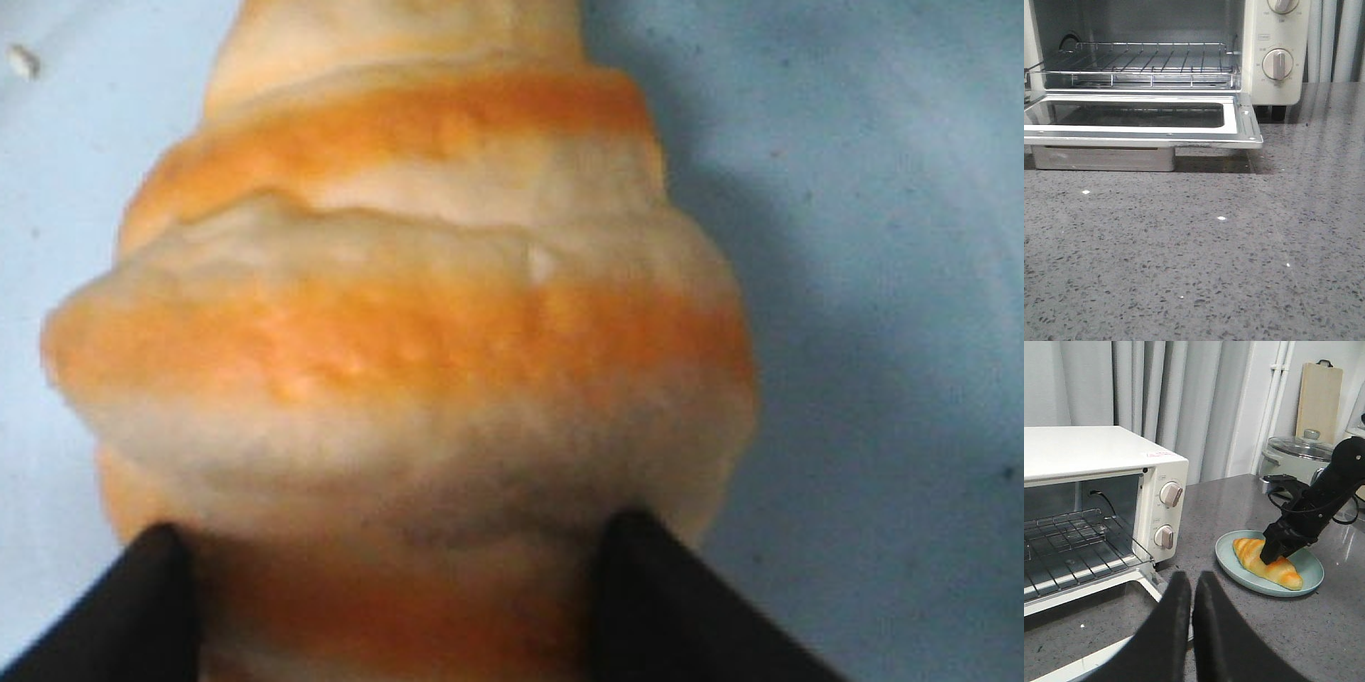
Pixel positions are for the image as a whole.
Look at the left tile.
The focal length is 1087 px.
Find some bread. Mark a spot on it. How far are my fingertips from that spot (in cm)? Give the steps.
Where the fingertips would meet: pixel (410, 604), depth ≈ 11.7 cm
Bread: pixel (406, 354), depth ≈ 10.4 cm
Forward = object depth - fingertip depth = 10.4 - 11.7 = -1.3 cm
Right of the fingertips ≈ -0.1 cm
Down from the fingertips ≈ -2.7 cm
Distance = √(forward² + right² + down²) = √((-1.3)² + (-0.1)² + (-2.7)²) = 3.0 cm
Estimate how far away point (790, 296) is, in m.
0.153
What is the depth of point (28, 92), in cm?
16.0
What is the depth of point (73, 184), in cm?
16.0
